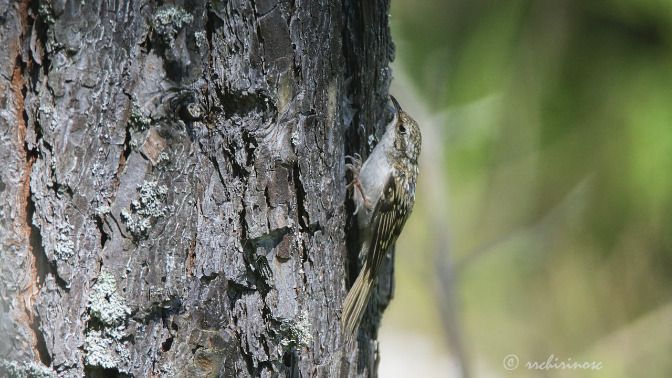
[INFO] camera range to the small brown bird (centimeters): 31.8
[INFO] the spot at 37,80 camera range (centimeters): 18.2
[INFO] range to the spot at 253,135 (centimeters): 20.5
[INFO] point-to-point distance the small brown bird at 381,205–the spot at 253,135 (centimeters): 12.7
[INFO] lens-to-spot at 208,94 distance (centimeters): 19.9
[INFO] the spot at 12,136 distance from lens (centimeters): 18.1
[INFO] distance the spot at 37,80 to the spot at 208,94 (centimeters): 5.1
